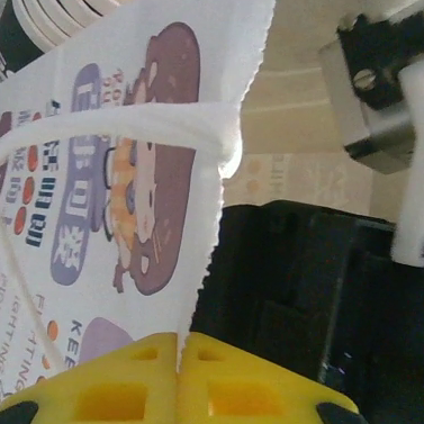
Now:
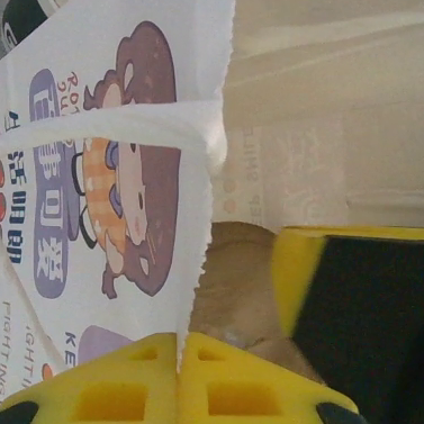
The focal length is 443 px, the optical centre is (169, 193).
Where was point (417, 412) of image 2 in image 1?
moved
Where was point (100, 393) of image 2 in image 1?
on the gripper
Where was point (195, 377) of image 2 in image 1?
on the gripper
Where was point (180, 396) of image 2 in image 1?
on the gripper
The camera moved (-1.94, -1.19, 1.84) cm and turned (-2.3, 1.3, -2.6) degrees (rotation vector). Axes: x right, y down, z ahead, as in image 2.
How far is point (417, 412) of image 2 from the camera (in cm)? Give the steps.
In image 1: it moved, so can't triangulate
Depth by eye ≈ 10.1 cm
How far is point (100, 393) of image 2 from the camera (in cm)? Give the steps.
In image 1: it moves with the camera, so can't triangulate
Depth by eye ≈ 7.0 cm
